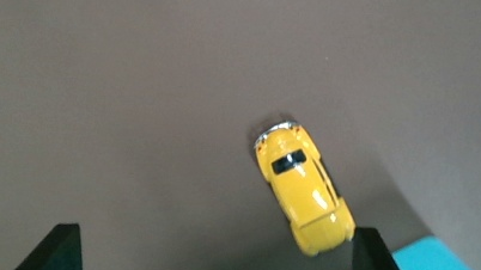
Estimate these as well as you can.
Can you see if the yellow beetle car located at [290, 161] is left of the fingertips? nope
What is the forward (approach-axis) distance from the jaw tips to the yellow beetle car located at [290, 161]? 16.6 centimetres
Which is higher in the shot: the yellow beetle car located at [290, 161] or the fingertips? the yellow beetle car located at [290, 161]
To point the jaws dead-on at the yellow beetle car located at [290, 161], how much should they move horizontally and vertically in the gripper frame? 4.0 centimetres to the right, 2.7 centimetres down
